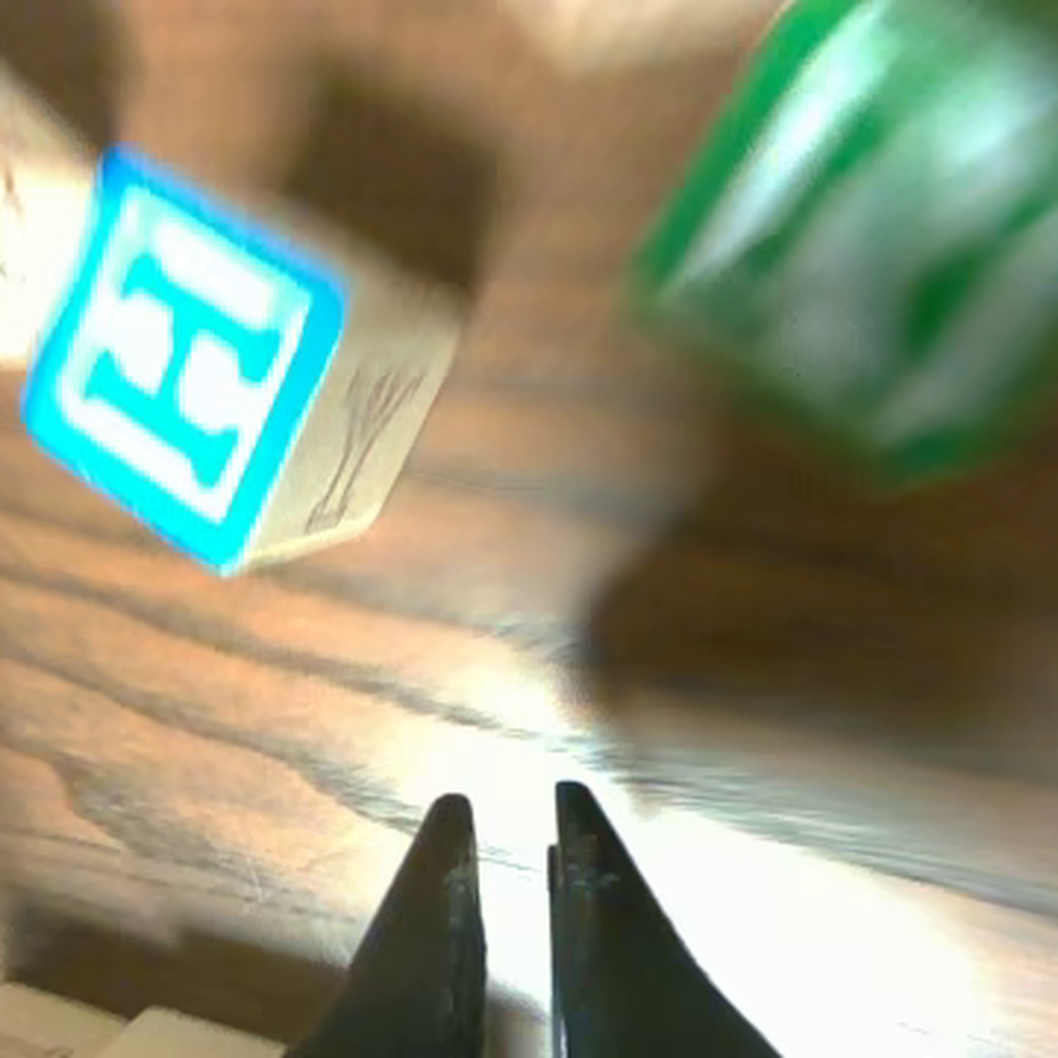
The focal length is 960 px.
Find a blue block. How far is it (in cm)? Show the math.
Position in the image: (192, 339)
Edge pixels: (112, 496), (236, 217)
Apparent size = sqrt((236 - 112)**2 + (496 - 217)**2) = 305 px
Physical size ~ 3.1 cm
Depth = focal length * physical size / apparent size = 960 * 3.1 / 305 = 9.8 cm
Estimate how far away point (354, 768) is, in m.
0.13
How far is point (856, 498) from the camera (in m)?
0.10
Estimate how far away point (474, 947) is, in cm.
6.6
